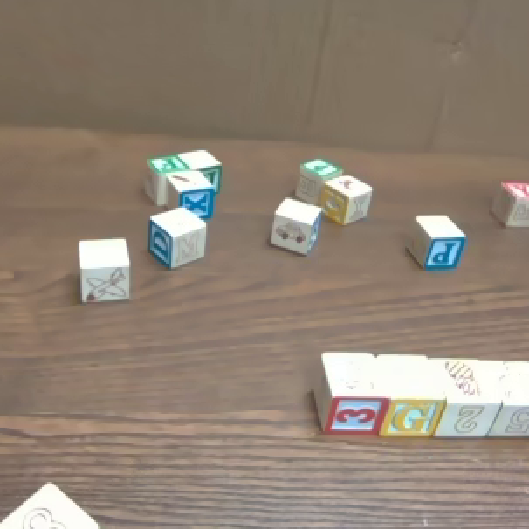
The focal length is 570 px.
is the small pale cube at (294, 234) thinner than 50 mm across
Yes.
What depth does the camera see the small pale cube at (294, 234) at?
440 mm.
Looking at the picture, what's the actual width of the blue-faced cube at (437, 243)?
42 mm.
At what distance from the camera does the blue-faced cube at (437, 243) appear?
434 mm.
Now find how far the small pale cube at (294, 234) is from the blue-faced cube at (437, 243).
110 mm.
